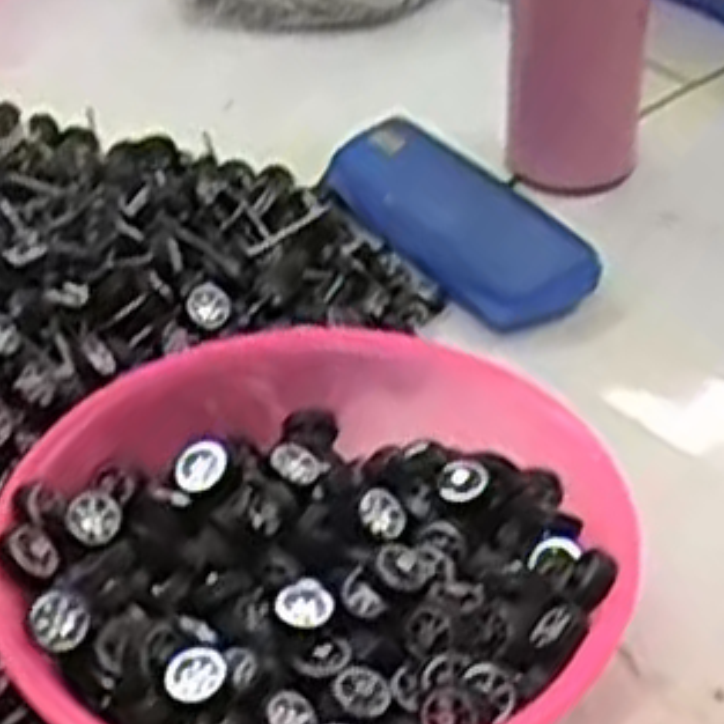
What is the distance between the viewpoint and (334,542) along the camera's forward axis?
0.484 meters

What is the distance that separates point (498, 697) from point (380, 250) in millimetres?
323

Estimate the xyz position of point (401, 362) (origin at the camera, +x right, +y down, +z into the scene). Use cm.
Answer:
(1.4, 0.0, 55.1)

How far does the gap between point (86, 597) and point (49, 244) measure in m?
0.209

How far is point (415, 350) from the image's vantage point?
545mm

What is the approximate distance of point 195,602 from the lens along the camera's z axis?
0.476 m

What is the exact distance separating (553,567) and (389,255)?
0.269 meters

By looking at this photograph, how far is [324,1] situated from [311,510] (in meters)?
0.477

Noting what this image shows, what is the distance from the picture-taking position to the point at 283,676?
1.459 feet

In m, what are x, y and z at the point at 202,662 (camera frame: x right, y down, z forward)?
(-0.045, 0.085, 0.431)

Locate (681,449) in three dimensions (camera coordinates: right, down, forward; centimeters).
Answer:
(12.7, 3.5, 60.9)

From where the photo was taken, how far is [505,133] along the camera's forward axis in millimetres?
774

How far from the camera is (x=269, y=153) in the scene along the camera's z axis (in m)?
0.762

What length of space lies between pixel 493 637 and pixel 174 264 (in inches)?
9.48

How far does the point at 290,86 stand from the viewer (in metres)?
0.845

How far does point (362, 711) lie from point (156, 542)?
9.4cm

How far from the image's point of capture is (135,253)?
616 millimetres

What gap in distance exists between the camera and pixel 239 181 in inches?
29.20
